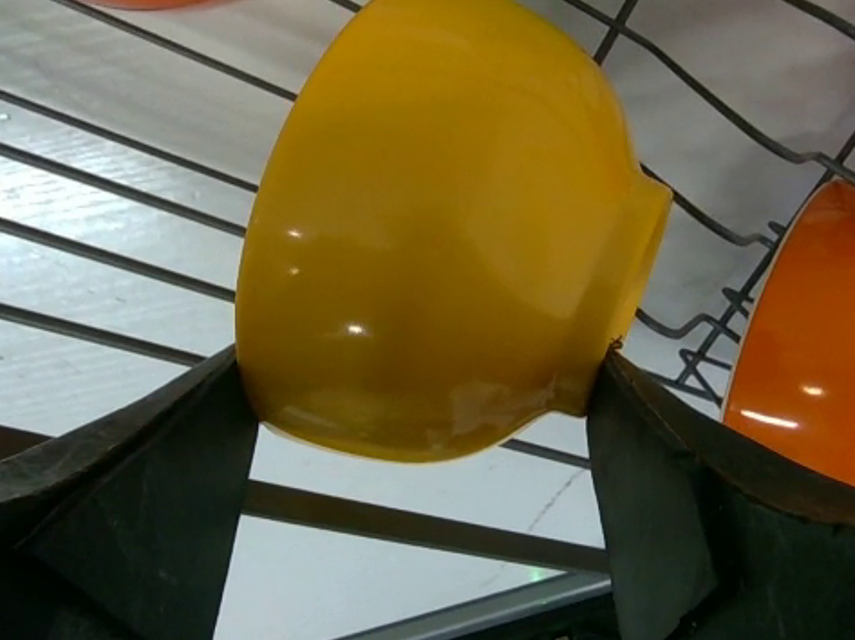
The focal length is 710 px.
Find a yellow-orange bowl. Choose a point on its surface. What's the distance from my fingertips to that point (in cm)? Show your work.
Where the fingertips would meet: pixel (420, 363), depth ≈ 14.9 cm
Yellow-orange bowl: pixel (434, 225), depth ≈ 11.4 cm
Ahead = object depth − fingertip depth = 11.4 − 14.9 = -3.5 cm
Right of the fingertips ≈ 0.4 cm
Down from the fingertips ≈ -2.6 cm
Distance = √(ahead² + right² + down²) = √((-3.5)² + 0.4² + (-2.6)²) = 4.4 cm
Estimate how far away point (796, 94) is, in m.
0.267
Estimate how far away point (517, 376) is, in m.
0.124
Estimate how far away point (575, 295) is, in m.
0.124
